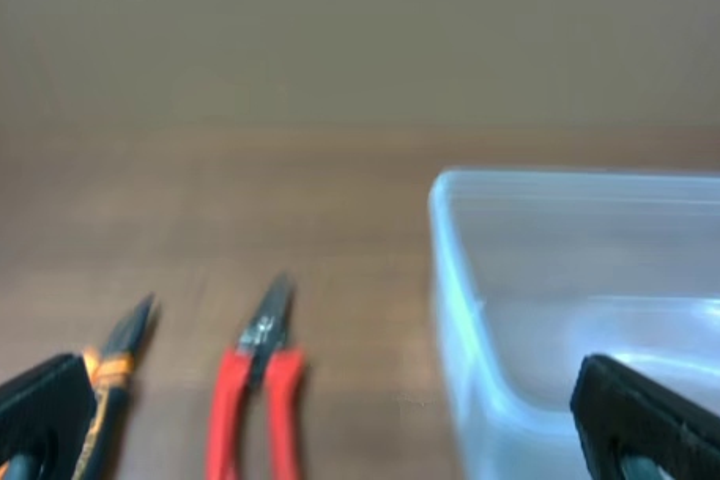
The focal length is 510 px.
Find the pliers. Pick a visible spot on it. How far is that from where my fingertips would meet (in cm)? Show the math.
Where the fingertips would meet: at (332, 379), depth ≈ 9.5 cm
Pliers: at (260, 361), depth ≈ 31.7 cm
Ahead = object depth − fingertip depth = 31.7 − 9.5 = 22.2 cm
Right of the fingertips ≈ -4.7 cm
Down from the fingertips ≈ 6.7 cm
Straight-line distance = √(ahead² + right² + down²) = √(22.2² + (-4.7)² + 6.7²) = 23.7 cm
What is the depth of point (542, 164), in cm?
55.6
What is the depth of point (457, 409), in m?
0.295
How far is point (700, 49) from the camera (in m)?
0.584
